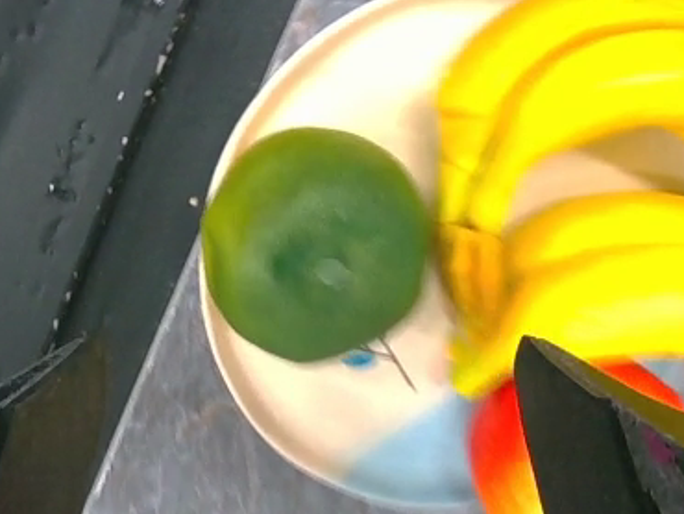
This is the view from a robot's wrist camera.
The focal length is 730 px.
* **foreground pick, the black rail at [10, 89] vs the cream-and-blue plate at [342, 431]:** black rail
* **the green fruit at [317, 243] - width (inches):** 2.7
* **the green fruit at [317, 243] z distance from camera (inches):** 8.2
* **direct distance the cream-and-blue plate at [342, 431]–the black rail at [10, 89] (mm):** 175
